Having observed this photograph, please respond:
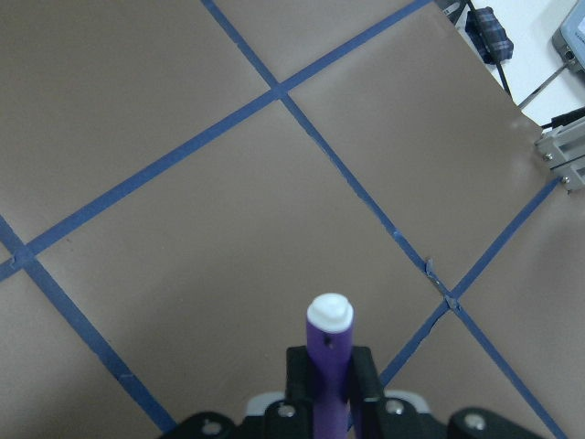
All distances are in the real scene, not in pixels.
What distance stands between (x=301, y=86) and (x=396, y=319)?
0.23 metres

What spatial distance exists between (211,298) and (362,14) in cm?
32.6

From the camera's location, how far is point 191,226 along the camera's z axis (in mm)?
325

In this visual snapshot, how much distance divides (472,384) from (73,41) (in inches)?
17.17

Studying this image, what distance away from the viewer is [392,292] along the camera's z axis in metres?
0.37

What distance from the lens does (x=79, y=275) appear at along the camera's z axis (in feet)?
0.95

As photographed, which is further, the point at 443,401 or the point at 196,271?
the point at 443,401

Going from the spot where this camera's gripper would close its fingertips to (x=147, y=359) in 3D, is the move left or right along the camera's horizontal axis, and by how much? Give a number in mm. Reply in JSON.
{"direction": "left", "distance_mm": 114}

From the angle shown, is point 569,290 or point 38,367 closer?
point 38,367

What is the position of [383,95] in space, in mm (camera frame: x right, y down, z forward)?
(88, -125, 421)

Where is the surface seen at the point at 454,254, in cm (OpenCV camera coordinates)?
(15.1, 3.2, 40.2)

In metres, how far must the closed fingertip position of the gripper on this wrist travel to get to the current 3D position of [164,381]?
0.17

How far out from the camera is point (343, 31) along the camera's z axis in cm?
42.4

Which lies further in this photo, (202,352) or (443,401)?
(443,401)

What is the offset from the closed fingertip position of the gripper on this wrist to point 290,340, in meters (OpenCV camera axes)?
(-0.016, 0.035, 0.168)

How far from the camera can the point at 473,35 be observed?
0.57 meters

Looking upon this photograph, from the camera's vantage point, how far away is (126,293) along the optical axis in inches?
11.73

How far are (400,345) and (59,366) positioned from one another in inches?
10.11

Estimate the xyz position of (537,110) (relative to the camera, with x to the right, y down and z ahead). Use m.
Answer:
(0.343, -0.157, 0.597)

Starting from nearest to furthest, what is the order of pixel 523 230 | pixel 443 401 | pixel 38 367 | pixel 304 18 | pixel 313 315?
pixel 313 315
pixel 38 367
pixel 443 401
pixel 304 18
pixel 523 230

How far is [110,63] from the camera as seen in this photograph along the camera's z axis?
33.5 centimetres

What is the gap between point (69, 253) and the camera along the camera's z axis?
292 millimetres

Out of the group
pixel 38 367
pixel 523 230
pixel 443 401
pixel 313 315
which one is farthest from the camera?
pixel 523 230

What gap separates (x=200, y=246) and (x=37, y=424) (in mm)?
152

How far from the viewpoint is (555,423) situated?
392mm

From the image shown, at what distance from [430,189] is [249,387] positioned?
0.25 m

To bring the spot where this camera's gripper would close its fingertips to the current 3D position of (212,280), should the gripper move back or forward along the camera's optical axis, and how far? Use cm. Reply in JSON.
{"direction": "forward", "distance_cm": 16.0}
